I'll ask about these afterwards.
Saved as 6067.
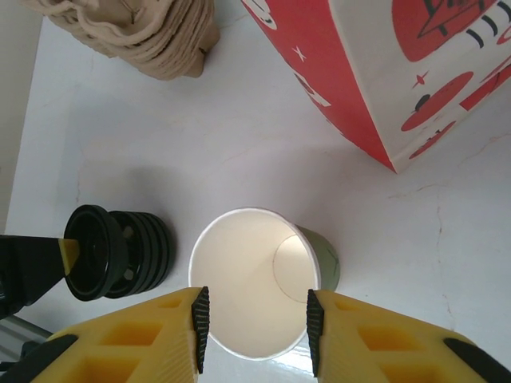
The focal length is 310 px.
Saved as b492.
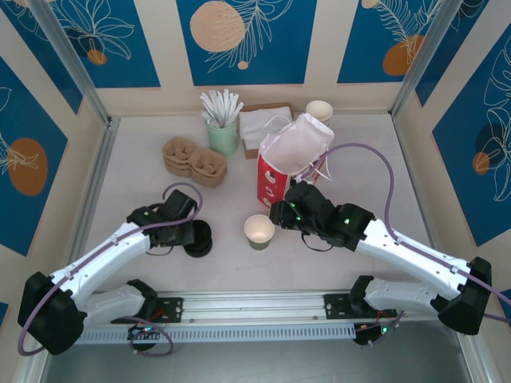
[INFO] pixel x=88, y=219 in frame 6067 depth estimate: 30.3 cm.
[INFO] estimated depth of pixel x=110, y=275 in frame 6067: 28.2 cm.
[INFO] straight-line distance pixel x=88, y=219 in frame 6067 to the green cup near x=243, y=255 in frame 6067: 16.3 cm.
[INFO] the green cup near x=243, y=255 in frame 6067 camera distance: 25.0 cm.
